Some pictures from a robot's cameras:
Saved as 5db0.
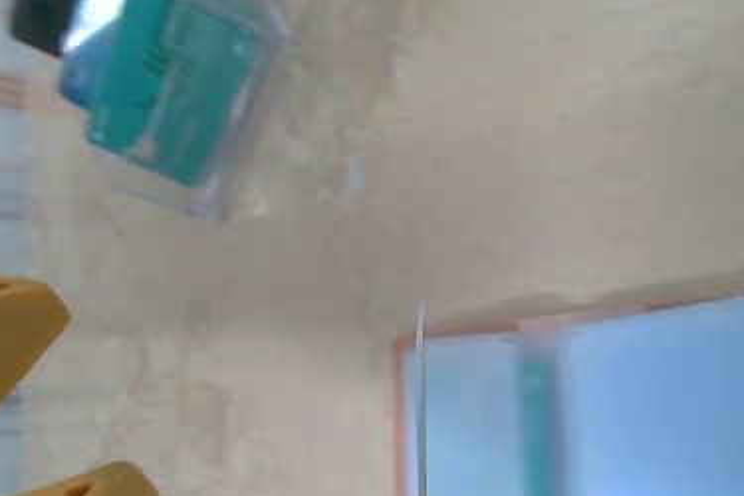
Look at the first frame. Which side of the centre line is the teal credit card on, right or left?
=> Left.
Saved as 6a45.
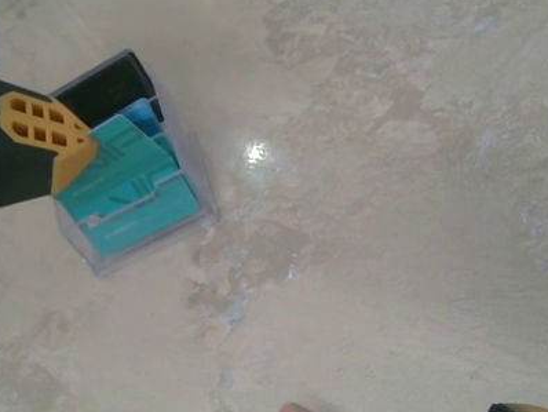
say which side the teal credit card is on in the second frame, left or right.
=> Left.
